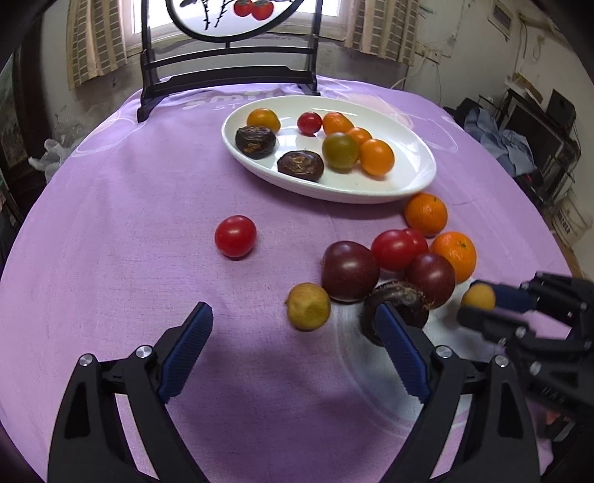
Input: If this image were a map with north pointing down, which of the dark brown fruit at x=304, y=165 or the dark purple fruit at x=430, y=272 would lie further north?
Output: The dark purple fruit.
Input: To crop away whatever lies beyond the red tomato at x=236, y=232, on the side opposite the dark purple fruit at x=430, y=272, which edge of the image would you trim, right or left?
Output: Left.
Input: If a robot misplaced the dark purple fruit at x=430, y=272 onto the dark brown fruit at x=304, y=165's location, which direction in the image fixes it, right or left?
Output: Right.
